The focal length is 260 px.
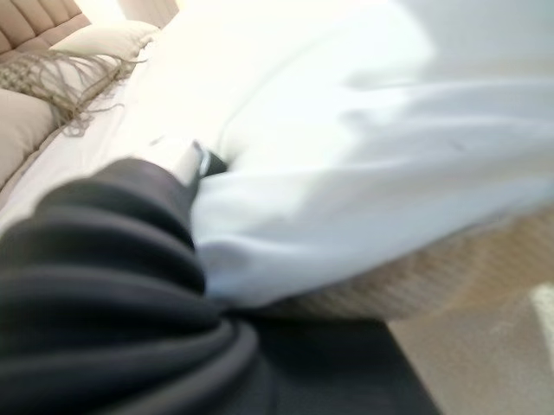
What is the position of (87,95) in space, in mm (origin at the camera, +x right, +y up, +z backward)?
(-539, 373, -843)

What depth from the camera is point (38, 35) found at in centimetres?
117.0

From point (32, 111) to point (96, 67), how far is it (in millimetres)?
310

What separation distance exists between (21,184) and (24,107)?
28.6 centimetres

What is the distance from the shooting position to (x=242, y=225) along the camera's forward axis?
8.0 cm

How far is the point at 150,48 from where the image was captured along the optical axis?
49.53 inches

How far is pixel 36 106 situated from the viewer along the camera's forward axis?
73.6 centimetres

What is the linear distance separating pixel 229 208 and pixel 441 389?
250 mm

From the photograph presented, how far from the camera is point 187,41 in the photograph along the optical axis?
1.797ft

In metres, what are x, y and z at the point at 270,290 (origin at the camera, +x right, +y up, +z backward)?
(0.005, -0.023, -0.073)

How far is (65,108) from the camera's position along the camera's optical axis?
2.563 ft

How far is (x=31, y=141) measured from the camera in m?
0.68

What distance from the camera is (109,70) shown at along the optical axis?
0.96m

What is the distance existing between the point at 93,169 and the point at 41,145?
0.994ft
